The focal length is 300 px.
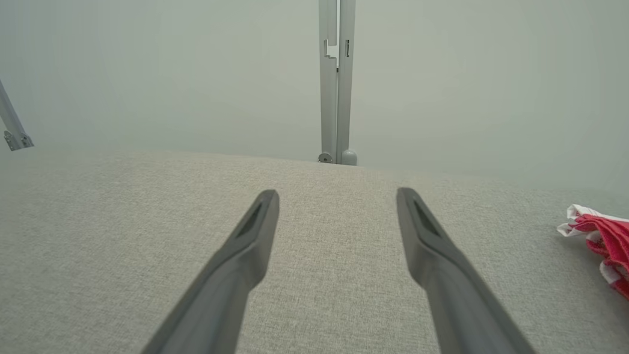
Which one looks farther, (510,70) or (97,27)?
(97,27)

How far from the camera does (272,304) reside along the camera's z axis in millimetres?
224

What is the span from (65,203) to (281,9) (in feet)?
1.701

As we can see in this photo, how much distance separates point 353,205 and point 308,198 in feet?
0.171

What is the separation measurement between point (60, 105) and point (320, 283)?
1.023 meters

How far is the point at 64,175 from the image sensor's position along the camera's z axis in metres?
0.408

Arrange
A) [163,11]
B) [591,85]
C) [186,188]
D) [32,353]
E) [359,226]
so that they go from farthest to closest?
[163,11], [591,85], [186,188], [359,226], [32,353]

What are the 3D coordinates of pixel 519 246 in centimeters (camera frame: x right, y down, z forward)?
(19.4, 6.6, 27.2)

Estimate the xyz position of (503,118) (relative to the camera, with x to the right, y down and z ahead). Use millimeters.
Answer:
(413, -128, 630)

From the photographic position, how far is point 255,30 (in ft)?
2.139

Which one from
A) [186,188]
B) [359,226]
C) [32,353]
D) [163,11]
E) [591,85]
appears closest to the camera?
[32,353]

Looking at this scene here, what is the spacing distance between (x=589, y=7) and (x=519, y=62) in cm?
14.0

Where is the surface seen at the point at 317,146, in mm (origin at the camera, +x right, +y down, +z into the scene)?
(9, -77, 757)

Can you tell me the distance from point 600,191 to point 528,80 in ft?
0.984

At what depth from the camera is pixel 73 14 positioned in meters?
0.722

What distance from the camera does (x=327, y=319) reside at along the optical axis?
0.696 feet

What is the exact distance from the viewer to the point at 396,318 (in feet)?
0.692

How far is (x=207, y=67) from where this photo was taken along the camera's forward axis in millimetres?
717

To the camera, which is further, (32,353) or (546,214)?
(546,214)

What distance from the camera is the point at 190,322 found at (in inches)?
2.48

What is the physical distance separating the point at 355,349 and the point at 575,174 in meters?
0.742

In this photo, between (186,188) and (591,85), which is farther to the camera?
(591,85)

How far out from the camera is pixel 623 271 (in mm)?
219
